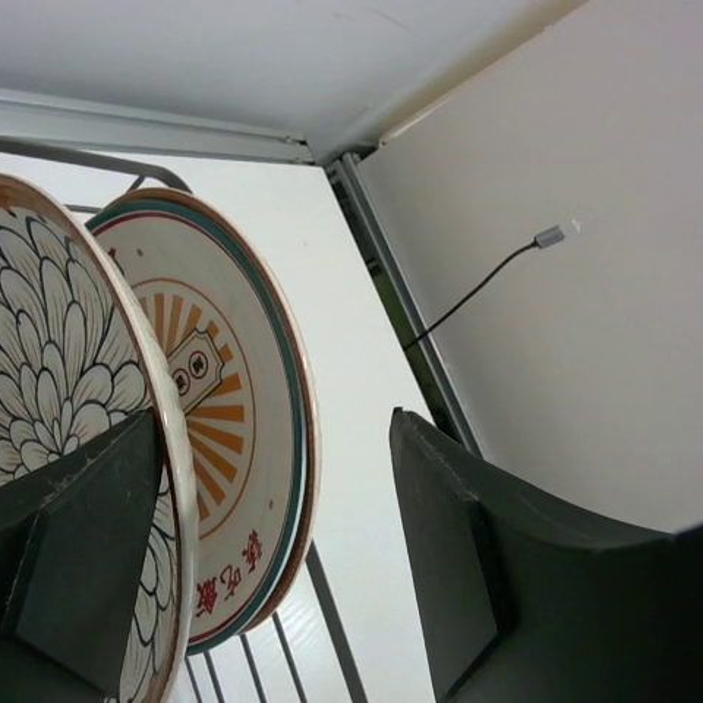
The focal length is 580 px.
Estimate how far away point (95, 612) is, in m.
0.101
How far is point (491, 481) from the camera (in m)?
0.095
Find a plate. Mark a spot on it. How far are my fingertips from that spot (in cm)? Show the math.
Where the fingertips would meet: at (275, 423), depth ≈ 14.9 cm
Plate: at (213, 300), depth ≈ 24.1 cm
Forward = object depth − fingertip depth = 24.1 − 14.9 = 9.2 cm
Right of the fingertips ≈ -3.0 cm
Down from the fingertips ≈ -4.0 cm
Distance = √(forward² + right² + down²) = √(9.2² + (-3.0)² + (-4.0)²) = 10.5 cm
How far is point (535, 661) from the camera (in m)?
0.065
